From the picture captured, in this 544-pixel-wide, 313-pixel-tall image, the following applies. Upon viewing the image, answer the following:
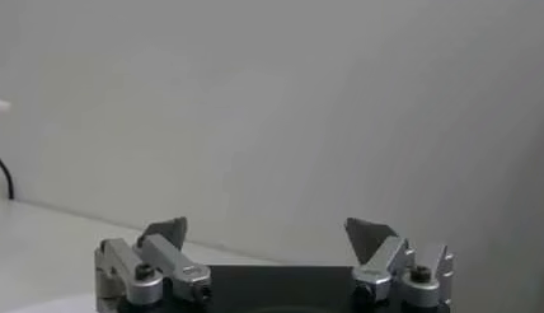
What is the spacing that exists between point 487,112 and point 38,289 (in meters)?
0.62

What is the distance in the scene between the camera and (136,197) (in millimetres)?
652

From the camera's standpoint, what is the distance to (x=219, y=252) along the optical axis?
2.064ft

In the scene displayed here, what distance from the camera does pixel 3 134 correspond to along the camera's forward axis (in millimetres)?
649

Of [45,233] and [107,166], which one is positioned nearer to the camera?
[45,233]

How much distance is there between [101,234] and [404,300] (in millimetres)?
540

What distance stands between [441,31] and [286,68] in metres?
0.23

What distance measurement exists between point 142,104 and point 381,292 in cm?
55.2

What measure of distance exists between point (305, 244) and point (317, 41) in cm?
30.8

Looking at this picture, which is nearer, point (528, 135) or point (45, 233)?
point (45, 233)

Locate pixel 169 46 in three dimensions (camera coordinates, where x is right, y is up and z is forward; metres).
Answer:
(-0.157, 0.168, 0.617)

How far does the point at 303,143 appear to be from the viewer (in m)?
0.63

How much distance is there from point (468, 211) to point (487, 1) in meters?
0.30

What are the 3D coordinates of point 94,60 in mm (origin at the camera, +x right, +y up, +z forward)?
(-278, 150, 626)

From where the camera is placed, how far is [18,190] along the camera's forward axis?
659 mm

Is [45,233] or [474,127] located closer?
[45,233]

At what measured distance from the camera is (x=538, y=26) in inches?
23.43

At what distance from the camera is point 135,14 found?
61.2 cm

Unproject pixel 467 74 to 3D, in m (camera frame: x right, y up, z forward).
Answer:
(0.281, 0.119, 0.609)

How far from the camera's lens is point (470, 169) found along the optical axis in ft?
2.07

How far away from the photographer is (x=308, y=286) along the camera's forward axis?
156 millimetres
